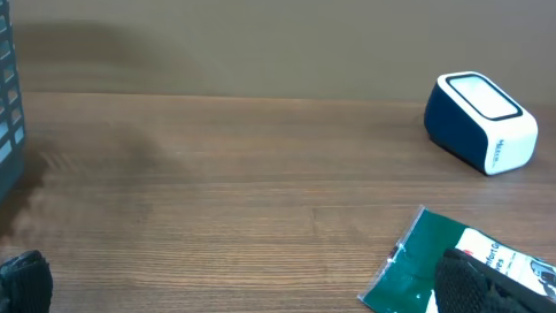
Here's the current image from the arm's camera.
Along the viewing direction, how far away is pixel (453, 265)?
The distance between the lens and pixel (453, 265) is 9.2 cm.
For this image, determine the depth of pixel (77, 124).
The distance between the lens and pixel (77, 124) is 50.3 cm.
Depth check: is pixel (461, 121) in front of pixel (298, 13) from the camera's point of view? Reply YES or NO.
YES
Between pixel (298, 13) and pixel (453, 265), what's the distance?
The real-world distance between pixel (298, 13) and pixel (453, 265) is approximately 52.9 cm.
